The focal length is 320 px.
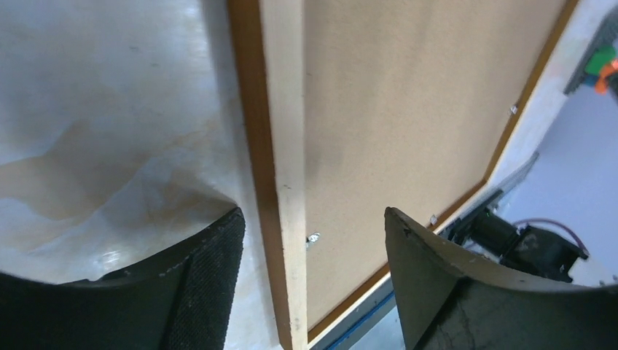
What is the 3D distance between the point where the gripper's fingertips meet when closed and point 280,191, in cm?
2.1

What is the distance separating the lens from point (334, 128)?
0.532 feet

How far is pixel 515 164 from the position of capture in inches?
23.37

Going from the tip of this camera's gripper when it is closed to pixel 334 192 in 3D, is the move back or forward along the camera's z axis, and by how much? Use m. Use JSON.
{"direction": "forward", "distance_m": 0.044}

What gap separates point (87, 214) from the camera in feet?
0.335

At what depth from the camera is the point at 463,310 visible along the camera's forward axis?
7.2 centimetres

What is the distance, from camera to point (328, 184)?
184 mm

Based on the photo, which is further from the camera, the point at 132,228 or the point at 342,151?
the point at 342,151

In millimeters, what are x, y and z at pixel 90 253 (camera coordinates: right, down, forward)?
(-79, 28, 110)

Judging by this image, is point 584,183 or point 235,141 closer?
point 235,141

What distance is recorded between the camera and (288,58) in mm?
107

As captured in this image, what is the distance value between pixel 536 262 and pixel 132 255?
1.777 ft

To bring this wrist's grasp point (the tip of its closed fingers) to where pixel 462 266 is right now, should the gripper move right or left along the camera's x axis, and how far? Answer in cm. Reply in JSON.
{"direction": "right", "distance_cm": 3.8}

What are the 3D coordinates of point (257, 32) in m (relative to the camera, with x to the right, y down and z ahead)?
(-0.018, -0.044, 0.097)

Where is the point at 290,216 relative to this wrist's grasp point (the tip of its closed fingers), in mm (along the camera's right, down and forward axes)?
(-12, 1, 6)

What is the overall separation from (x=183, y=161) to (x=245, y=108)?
3.1cm

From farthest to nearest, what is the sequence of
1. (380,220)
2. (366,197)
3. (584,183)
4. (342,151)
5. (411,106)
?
1. (584,183)
2. (380,220)
3. (366,197)
4. (411,106)
5. (342,151)

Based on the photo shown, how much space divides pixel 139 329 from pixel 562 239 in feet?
1.939

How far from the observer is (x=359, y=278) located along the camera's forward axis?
1.010 ft

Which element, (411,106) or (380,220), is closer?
(411,106)

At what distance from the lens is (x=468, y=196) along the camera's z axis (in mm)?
428

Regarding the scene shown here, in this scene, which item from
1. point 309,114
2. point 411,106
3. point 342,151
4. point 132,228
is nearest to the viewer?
point 132,228

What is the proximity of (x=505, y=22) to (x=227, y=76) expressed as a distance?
0.767 ft

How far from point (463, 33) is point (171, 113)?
190 mm

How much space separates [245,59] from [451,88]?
18.1 centimetres

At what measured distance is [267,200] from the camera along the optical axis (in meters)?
0.147

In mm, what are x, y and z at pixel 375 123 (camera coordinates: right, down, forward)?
(36, -30, 187)
